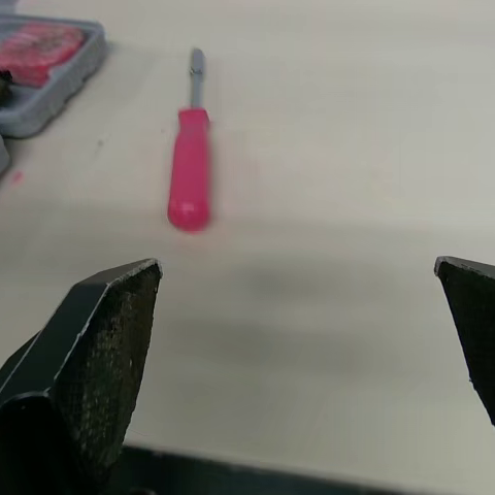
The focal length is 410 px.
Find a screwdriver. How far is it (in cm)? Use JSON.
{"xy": [190, 165], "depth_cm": 21.8}
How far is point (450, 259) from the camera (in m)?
0.095
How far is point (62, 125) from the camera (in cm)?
26.3
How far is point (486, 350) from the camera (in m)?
0.079
